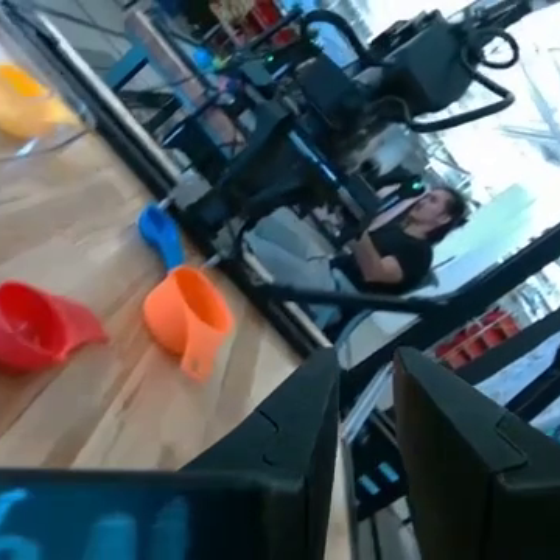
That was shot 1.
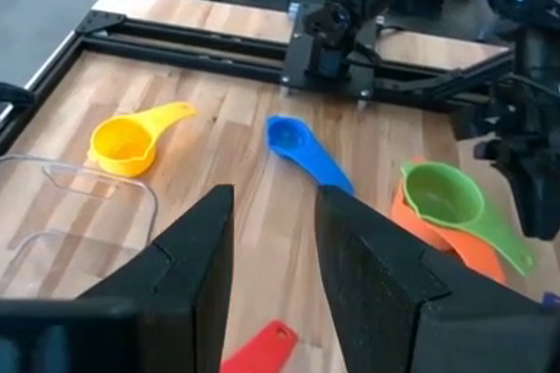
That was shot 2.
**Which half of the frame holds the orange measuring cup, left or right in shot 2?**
Right.

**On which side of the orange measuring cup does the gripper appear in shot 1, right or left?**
Right.

